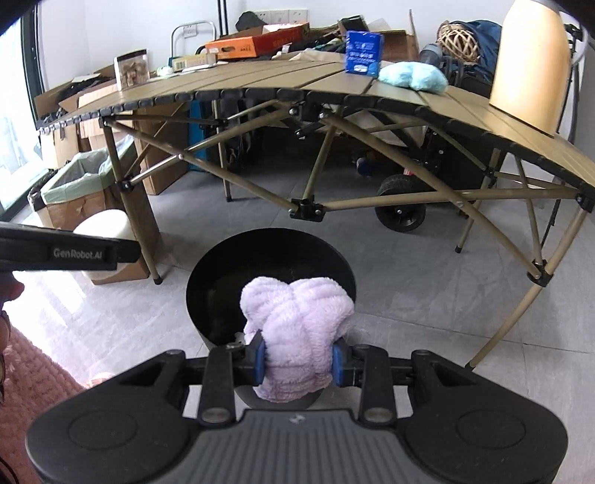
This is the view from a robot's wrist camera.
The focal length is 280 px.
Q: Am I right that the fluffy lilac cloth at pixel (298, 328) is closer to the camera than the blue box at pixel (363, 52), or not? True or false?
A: true
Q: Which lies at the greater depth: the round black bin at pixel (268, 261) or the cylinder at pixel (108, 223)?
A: the round black bin
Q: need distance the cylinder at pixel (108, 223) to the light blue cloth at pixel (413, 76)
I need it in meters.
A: 0.38 m
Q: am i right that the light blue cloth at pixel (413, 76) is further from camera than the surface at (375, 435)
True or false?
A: true
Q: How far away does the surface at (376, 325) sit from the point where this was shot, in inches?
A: 25 in
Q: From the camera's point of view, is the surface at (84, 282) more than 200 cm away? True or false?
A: false
